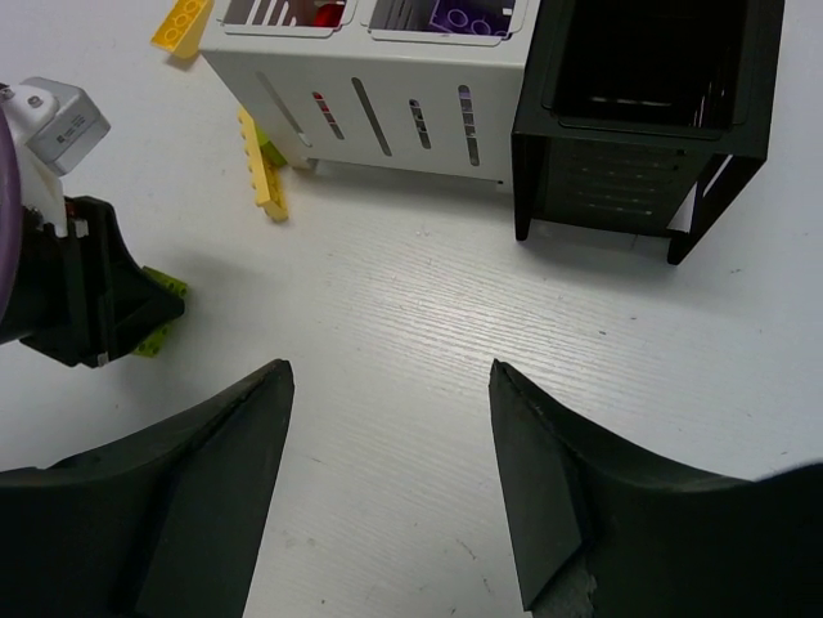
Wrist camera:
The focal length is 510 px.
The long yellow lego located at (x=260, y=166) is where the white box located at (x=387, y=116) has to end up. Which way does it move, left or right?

left

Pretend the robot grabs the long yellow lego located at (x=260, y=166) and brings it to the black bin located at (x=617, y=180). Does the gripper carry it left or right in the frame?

right

